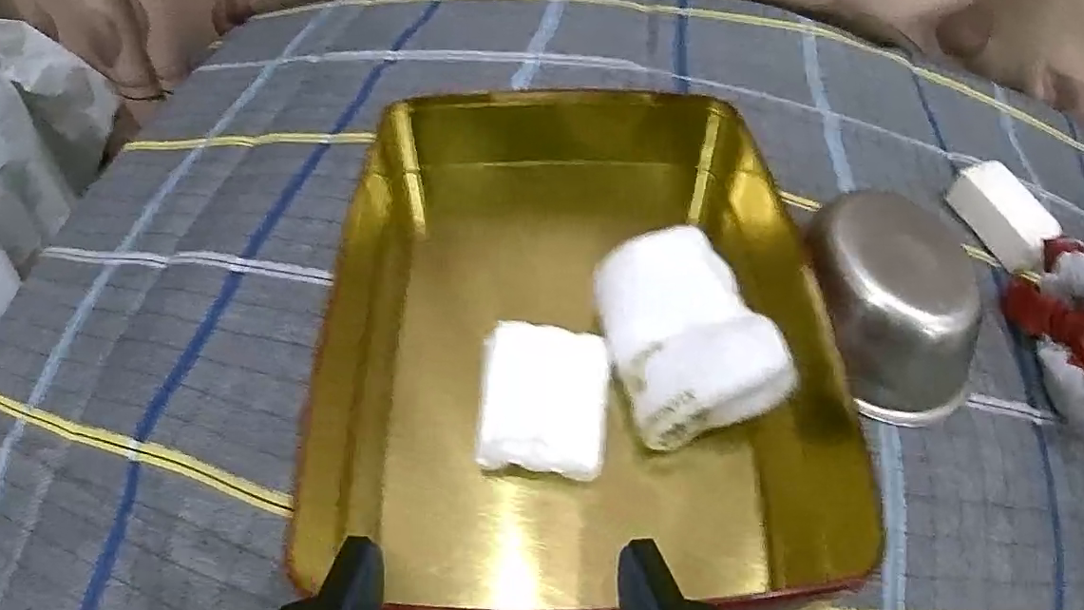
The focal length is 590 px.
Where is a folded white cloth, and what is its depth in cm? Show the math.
Location: (542, 398)
Opposite edges: (481, 394), (607, 407)
Span in the image = sqrt((607 - 481)**2 + (407 - 394)**2) = 127 px
Physical span ~ 4.6 cm
Depth = focal length * physical span / span in the image = 590 * 4.6 / 127 = 21.4 cm
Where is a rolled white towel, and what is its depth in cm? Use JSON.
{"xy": [690, 341], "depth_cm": 19.5}
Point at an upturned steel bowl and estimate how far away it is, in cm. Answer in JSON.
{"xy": [903, 308], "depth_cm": 19.5}
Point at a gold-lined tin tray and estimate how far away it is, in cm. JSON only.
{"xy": [414, 346], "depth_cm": 24.5}
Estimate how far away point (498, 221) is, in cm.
27.8
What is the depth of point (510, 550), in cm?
19.8
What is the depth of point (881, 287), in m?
0.200
